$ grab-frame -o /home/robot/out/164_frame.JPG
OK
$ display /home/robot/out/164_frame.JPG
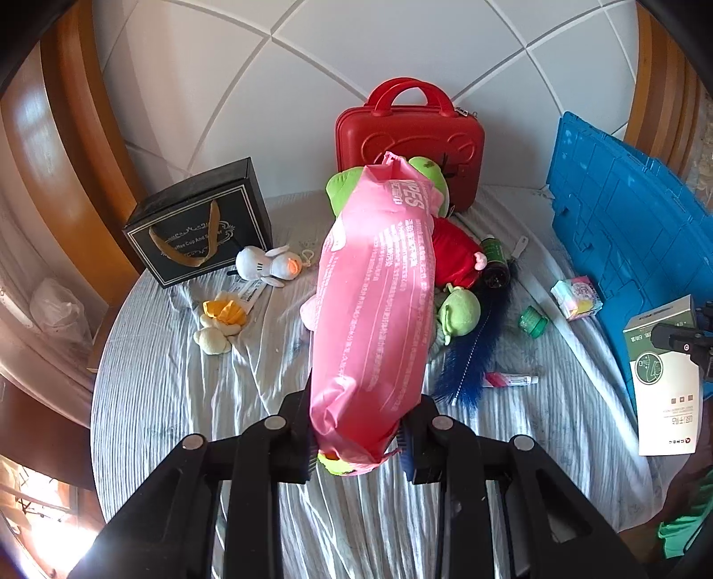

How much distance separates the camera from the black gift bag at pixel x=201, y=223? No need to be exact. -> ~432 mm.
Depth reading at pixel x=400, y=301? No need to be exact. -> ~91 mm.
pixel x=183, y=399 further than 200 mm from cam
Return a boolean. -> True
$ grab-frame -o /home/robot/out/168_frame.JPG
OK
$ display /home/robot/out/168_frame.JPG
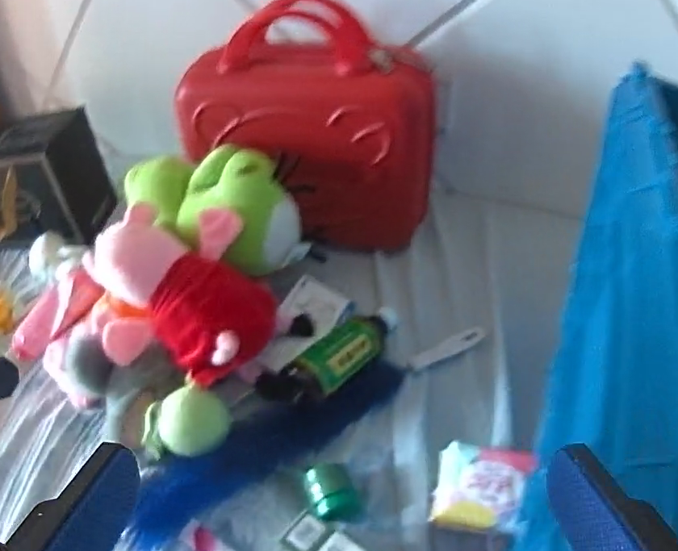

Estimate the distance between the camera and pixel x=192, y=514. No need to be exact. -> ~396 mm.
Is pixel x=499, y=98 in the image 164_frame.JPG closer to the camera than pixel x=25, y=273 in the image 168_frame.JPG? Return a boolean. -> True
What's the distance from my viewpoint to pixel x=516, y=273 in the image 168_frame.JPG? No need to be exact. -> ~593 mm.
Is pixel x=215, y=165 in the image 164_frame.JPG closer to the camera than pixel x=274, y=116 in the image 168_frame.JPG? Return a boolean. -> False
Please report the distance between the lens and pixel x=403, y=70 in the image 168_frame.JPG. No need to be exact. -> ~484 mm.
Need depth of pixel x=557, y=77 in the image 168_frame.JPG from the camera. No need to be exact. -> ~545 mm.
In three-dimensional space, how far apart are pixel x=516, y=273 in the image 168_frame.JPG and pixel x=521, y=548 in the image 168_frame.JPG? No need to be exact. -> ~400 mm.
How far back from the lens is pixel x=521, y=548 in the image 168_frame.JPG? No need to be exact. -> ~245 mm.
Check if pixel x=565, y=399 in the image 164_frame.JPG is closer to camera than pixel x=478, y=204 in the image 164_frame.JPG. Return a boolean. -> True
